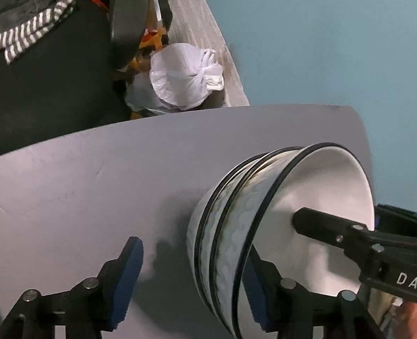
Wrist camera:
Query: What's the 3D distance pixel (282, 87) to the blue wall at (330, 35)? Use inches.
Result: The straight-line distance between pixel (282, 87) and the blue wall at (330, 35) is 6.5in.
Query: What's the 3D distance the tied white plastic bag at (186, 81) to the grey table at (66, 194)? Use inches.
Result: The straight-line distance between the tied white plastic bag at (186, 81) and the grey table at (66, 194) is 19.0in.
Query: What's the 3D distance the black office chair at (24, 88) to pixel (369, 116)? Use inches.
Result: The straight-line distance between the black office chair at (24, 88) and pixel (369, 116) is 23.5in.
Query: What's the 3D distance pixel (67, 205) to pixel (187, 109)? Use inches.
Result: The straight-line distance between pixel (67, 205) and pixel (187, 109) is 20.2in.
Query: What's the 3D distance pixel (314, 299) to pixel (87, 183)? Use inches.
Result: The straight-line distance between pixel (314, 299) and pixel (87, 183) is 5.8in.
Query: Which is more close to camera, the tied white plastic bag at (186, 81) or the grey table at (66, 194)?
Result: Of the grey table at (66, 194) and the tied white plastic bag at (186, 81), the one nearer the lens is the grey table.
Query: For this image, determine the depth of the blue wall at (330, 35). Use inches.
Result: Along the camera's viewing axis, the blue wall at (330, 35) is 10.4in out.
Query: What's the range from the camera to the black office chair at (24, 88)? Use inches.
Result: From where the picture was taken, the black office chair at (24, 88) is about 11.2in away.
